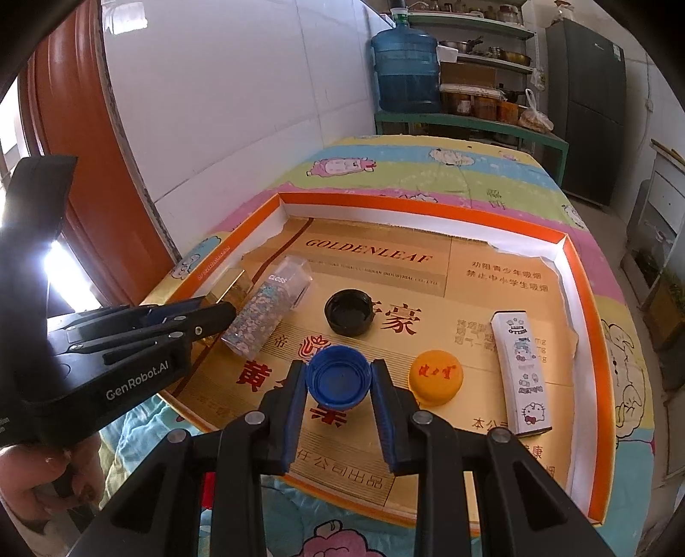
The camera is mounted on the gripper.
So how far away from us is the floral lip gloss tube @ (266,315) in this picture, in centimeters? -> about 16 cm
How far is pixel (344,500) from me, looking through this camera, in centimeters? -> about 8 cm
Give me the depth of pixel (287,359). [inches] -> about 6 in
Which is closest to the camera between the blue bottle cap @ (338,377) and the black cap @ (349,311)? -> the blue bottle cap
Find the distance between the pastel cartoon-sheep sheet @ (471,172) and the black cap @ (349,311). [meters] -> about 0.35 m
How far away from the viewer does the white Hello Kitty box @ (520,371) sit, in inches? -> about 5 in
